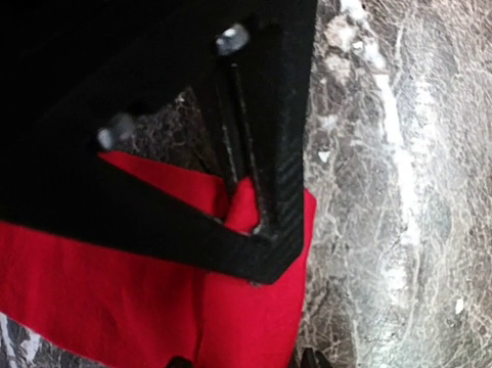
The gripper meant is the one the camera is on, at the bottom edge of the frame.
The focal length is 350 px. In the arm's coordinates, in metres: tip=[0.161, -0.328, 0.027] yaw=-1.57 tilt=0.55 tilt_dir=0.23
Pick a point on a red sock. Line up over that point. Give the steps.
Red sock: pixel (127, 311)
Where the gripper would land: (247, 365)
Gap right in the image ≈ -0.044 m
Gap up in the image ≈ 0.010 m
Image right, in the arm's axes = (cos(yaw), sin(yaw)) = (cos(-1.57), sin(-1.57)) = (0.001, -1.000)
Image up, in the arm's axes = (-sin(yaw), cos(yaw)) = (1.000, 0.001)
Move = gap right × image right + gap up × image up = -0.044 × (0.001, -1.000) + 0.010 × (1.000, 0.001) = (0.010, 0.044) m
New position = tip + move = (0.161, -0.328) + (0.010, 0.044) = (0.171, -0.284) m
Distance to move = √(0.010² + 0.044²) = 0.045 m
Lined up before moving (within 0.02 m)? 0.045 ≥ 0.02, so no
